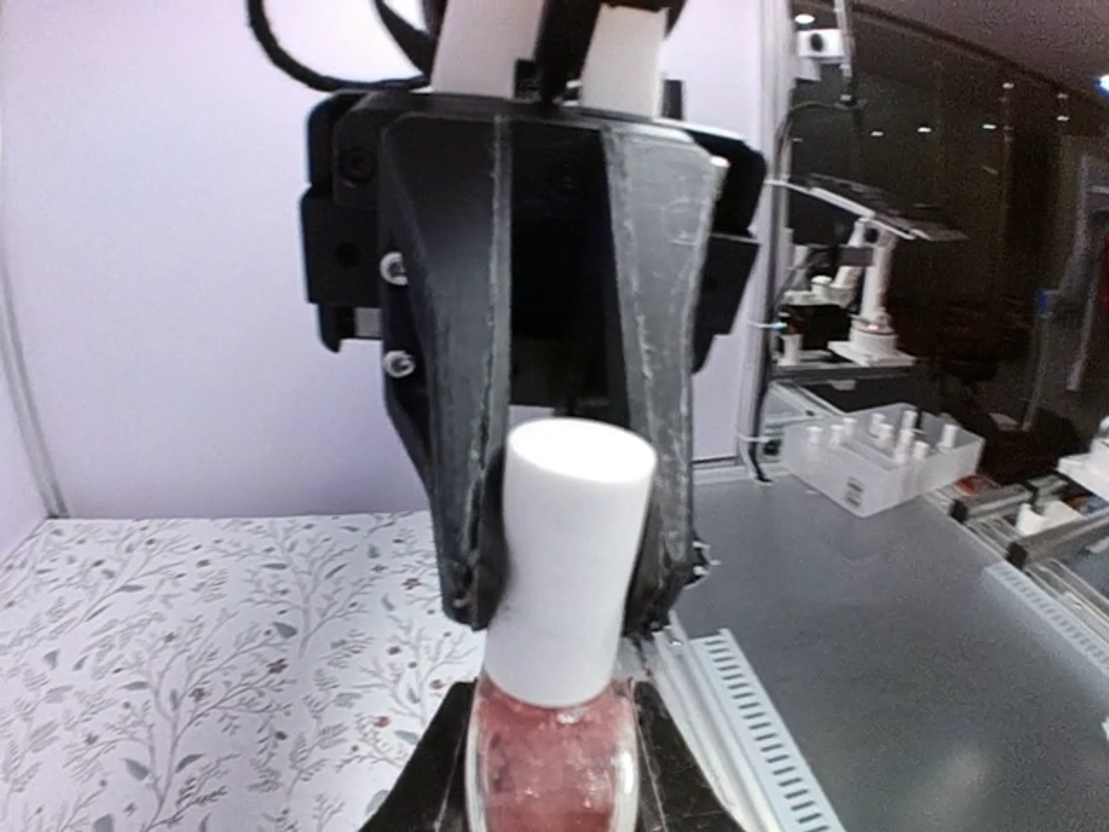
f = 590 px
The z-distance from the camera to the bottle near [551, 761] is 2.5 inches.
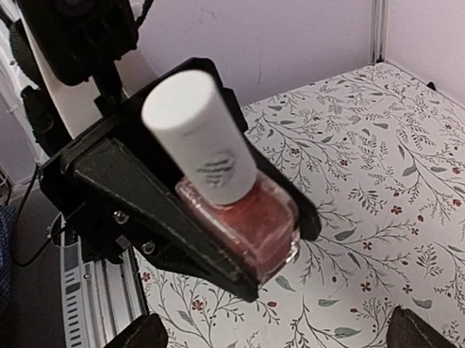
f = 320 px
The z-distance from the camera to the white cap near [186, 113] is 2.3 inches.
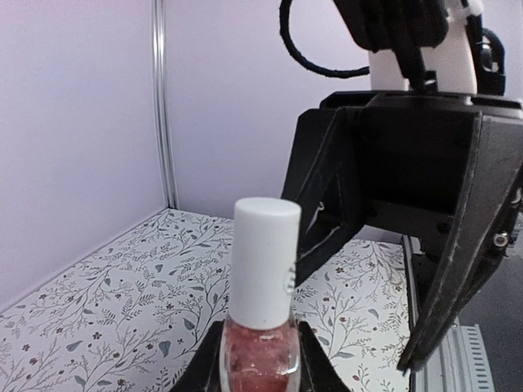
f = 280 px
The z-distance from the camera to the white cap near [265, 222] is 2.3 inches.
